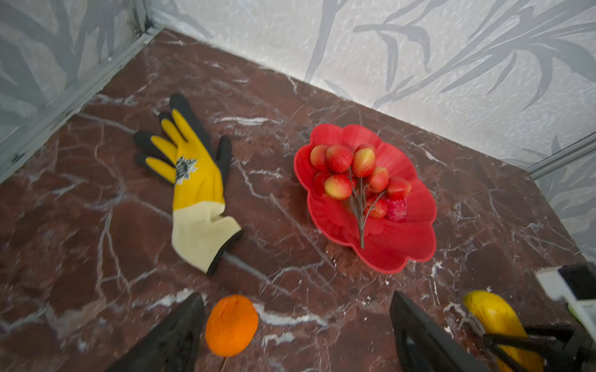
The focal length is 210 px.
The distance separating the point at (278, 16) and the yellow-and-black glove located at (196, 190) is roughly 16in.
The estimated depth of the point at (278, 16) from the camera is 18in.
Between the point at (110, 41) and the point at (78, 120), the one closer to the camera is the point at (78, 120).
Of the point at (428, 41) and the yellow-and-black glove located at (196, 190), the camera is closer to the yellow-and-black glove located at (196, 190).
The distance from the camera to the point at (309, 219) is 13in.
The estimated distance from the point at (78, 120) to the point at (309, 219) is 14in.
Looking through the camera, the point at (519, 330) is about 11in away.
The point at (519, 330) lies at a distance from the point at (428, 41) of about 20in.
